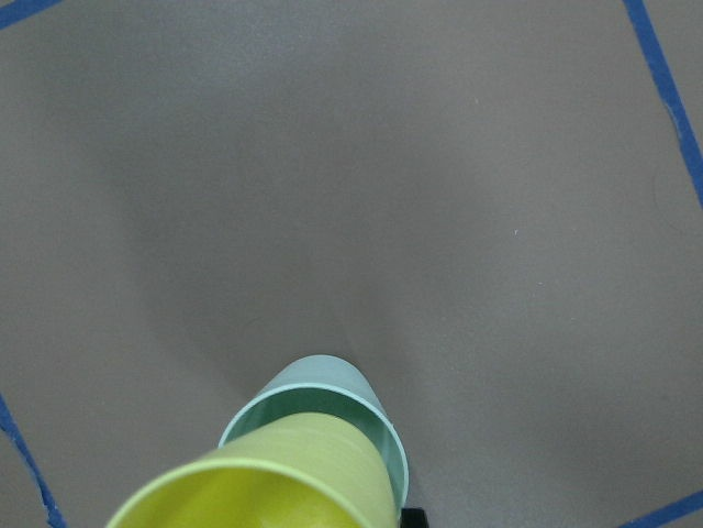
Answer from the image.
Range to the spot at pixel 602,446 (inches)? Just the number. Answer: 11.3
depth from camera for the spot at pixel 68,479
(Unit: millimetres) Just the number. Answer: 284
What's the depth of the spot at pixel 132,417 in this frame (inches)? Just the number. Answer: 11.1
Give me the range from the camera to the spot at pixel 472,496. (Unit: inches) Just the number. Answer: 11.4
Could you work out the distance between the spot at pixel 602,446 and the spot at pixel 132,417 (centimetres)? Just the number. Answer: 26.5
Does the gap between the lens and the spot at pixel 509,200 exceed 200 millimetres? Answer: yes
